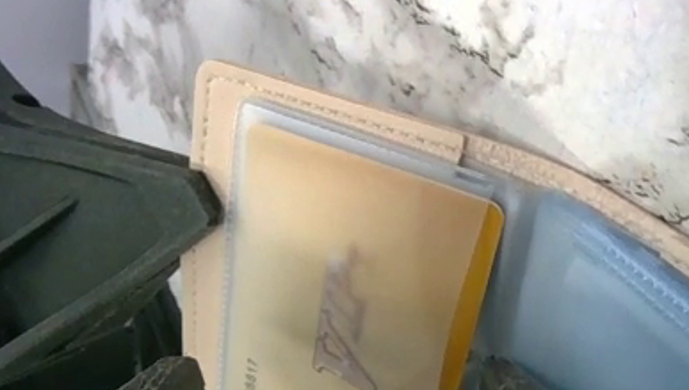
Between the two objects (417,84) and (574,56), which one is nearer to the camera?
(574,56)

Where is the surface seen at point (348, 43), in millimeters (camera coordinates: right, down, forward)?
(1, -39, 207)

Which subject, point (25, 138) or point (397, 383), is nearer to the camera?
point (397, 383)

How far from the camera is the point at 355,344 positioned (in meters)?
0.158

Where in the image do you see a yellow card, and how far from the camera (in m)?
(348,317), 0.157 m

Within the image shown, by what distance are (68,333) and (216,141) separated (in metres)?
0.065

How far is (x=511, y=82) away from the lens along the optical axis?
14.7 cm

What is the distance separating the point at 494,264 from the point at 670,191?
0.123ft

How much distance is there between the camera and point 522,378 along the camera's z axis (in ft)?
0.413

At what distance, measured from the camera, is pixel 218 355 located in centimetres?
17.8

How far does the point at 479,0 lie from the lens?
155mm

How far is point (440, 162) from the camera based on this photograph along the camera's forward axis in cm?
14.6

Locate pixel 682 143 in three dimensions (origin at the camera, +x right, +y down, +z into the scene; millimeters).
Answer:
(49, -7, 112)

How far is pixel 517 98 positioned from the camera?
0.146m

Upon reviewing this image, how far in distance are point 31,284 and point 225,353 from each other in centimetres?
5.1

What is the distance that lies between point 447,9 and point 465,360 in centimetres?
7.3

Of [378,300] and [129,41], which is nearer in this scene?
[378,300]

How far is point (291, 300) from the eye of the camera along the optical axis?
16.3 cm
